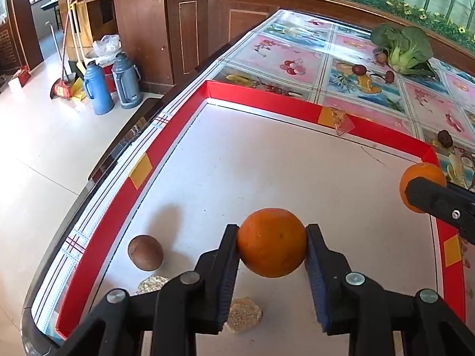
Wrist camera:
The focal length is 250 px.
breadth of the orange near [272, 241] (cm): 3.0
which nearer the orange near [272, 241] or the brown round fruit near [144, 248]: orange
